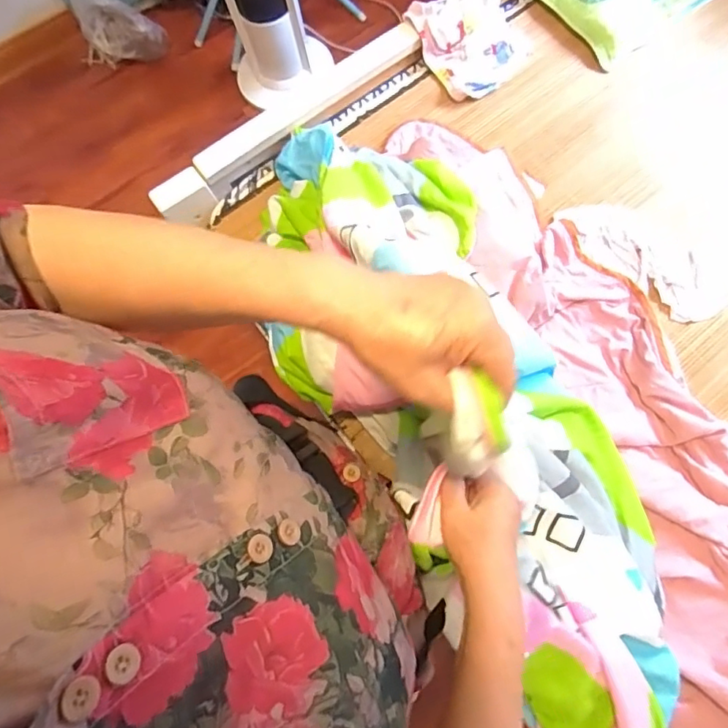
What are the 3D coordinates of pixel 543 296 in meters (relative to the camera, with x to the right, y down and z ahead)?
(0.295, -0.110, 0.829)

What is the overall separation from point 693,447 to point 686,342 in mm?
190

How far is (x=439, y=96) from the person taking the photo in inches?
41.23

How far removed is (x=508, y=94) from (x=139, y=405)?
3.422 ft

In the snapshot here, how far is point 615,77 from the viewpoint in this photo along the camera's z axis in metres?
1.015

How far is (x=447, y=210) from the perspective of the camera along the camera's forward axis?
0.858 metres

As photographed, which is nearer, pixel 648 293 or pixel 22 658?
pixel 22 658

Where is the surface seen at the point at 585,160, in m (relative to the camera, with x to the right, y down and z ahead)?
(0.439, -0.402, 0.985)

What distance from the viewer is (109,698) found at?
0.193m

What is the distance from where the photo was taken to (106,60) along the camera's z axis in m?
1.645

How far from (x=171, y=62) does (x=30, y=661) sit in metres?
1.856

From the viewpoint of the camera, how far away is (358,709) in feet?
0.750

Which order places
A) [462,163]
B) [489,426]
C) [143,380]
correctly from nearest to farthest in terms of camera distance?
1. [143,380]
2. [489,426]
3. [462,163]

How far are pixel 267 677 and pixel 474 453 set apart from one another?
0.165m

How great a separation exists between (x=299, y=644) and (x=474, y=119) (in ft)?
3.379

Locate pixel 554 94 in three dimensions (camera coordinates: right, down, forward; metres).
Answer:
(0.390, -0.551, 1.020)

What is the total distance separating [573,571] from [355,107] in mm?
932

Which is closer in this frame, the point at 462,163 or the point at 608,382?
the point at 608,382

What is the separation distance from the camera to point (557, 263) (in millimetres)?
901

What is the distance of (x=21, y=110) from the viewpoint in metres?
1.712

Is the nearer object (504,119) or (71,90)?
(504,119)

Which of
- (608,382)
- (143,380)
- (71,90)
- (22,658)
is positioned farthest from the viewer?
(71,90)

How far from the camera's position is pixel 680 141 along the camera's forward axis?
0.986m
